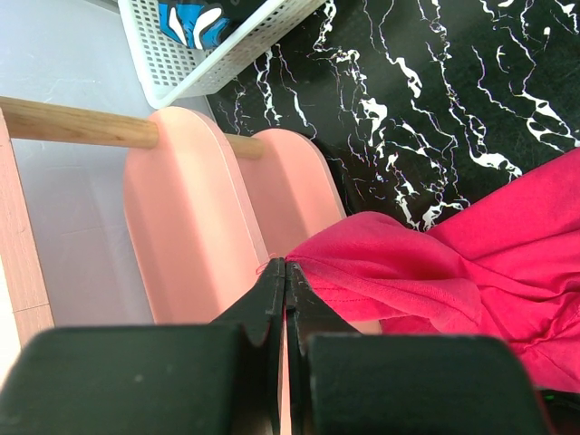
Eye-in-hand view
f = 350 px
Q: Find the depth of pixel 560,172. Measure in m. Number only.
A: 0.319
Q: Depth reading at pixel 198,138 (m)? Number only.
A: 0.324
Q: So how far away from us is pixel 256,188 in this picture (m)? Number only.
A: 0.504
Q: Need depth of pixel 36,322 from the camera. Measure in m. Number only.
A: 0.162
Q: Is pixel 54,151 located more distant from the camera compared to pixel 92,334? Yes or no?
A: Yes.
Q: what depth is pixel 293,43 at
Measure in m. Number only.
A: 0.482
